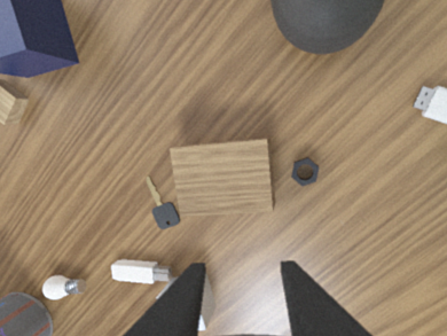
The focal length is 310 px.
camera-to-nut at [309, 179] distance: 23 cm
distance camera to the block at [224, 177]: 23 cm
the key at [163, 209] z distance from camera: 27 cm
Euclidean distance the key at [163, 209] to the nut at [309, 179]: 13 cm
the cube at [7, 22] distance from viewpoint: 22 cm
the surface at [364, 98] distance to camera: 22 cm
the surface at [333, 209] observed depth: 24 cm
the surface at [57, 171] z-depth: 30 cm
